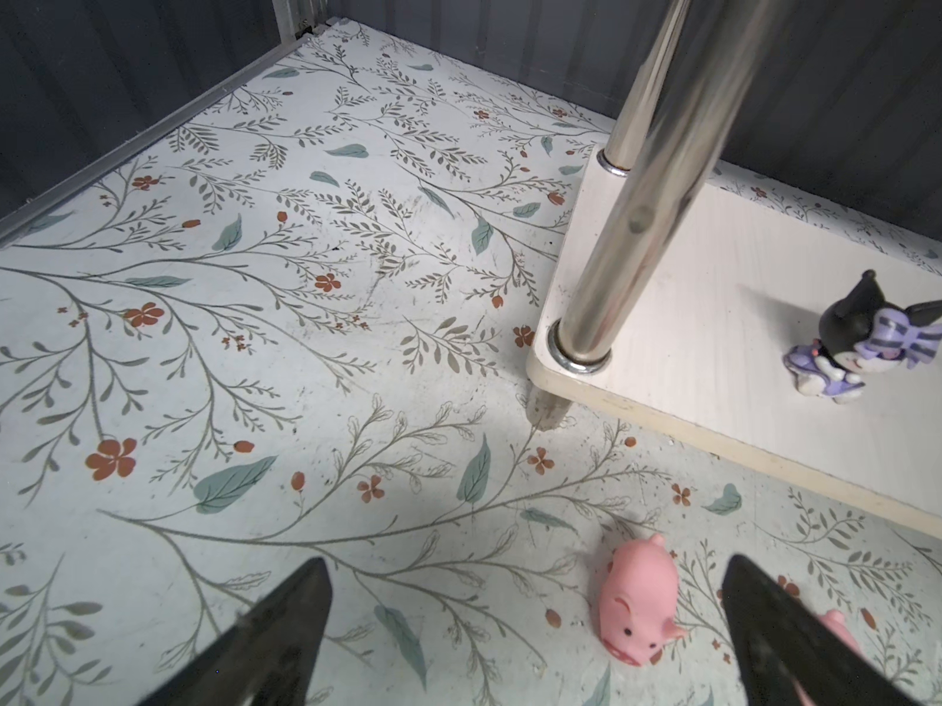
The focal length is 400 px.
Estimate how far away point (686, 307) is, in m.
0.213
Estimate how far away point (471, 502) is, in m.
0.198
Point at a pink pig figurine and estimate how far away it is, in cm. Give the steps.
Location: (641, 584)
Edges: (599, 607), (677, 595)
Size in the image = √((677 − 599)² + (607 − 595)²) = 79 px
True size ≈ 3.4 cm
Depth = focal length × true size ÷ size in the image = 400 × 3.4 ÷ 79 = 17.2 cm
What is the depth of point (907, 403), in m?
0.212
